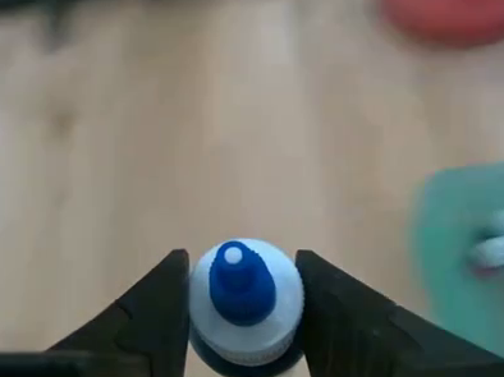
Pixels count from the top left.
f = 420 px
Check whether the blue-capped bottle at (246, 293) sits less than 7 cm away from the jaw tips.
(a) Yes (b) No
(a) Yes

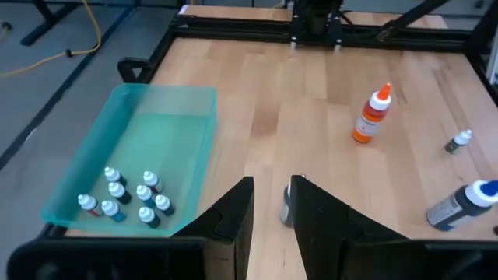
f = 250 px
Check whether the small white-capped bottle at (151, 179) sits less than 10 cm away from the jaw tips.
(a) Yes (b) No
(b) No

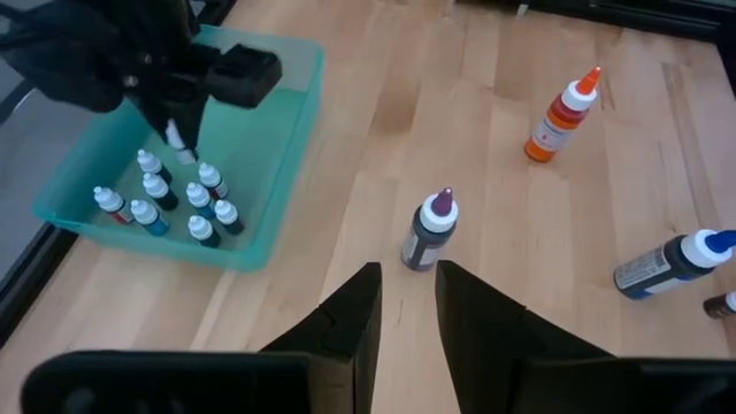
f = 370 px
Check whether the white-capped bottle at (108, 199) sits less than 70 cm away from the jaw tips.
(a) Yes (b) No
(a) Yes

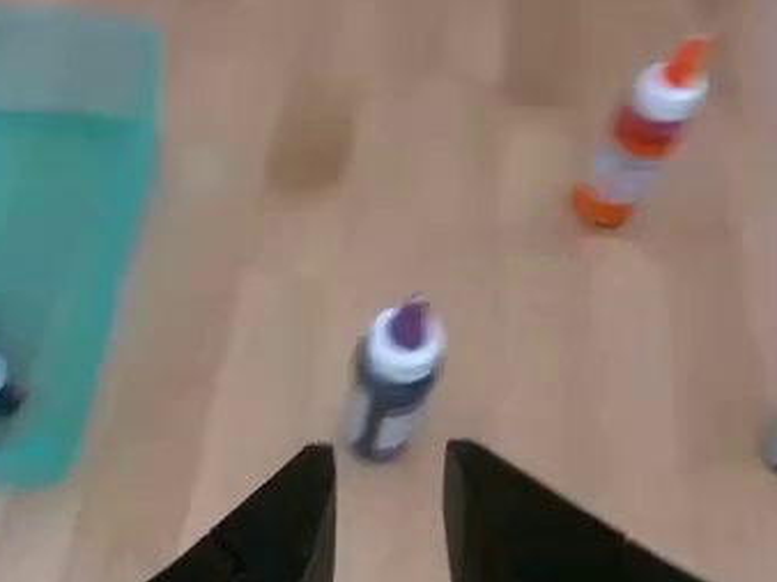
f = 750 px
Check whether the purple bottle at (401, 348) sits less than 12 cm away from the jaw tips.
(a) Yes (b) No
(b) No

